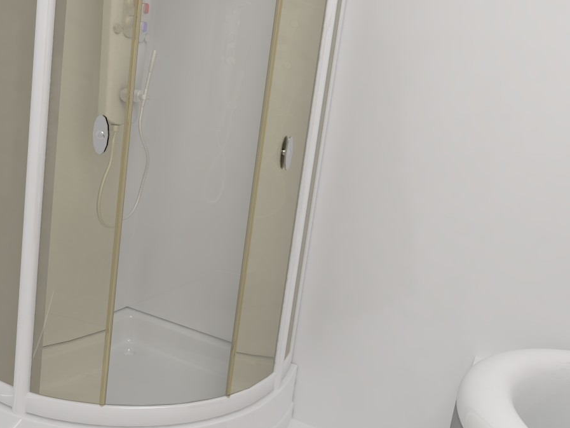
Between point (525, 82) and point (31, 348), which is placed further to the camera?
point (525, 82)

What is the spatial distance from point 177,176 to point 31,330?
974mm

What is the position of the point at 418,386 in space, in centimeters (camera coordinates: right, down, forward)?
(50, 64, 213)

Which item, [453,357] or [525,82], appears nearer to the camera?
[525,82]

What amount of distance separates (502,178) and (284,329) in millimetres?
924

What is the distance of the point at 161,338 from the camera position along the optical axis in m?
2.53

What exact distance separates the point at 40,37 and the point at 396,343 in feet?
5.20

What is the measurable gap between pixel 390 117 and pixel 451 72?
257mm

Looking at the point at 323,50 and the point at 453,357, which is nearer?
the point at 323,50

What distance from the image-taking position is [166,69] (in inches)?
95.0

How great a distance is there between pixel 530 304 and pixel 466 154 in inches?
21.8

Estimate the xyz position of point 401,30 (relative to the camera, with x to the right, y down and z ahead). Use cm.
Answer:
(42, -65, 200)

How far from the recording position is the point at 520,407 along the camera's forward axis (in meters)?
1.56

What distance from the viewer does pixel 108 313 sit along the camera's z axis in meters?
1.65

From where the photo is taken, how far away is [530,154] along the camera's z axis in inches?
74.0

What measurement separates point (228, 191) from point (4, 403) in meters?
1.11

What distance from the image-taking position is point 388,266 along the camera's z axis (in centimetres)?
212

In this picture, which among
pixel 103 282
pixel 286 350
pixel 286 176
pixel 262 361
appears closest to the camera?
pixel 103 282

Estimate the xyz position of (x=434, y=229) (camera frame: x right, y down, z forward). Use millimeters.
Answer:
(535, 57, 2035)

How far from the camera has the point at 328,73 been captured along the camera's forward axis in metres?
2.02

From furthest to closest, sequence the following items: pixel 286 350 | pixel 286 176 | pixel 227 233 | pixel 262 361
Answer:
pixel 227 233
pixel 286 350
pixel 262 361
pixel 286 176

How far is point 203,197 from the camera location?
2.41m

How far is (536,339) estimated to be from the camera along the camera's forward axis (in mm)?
1940
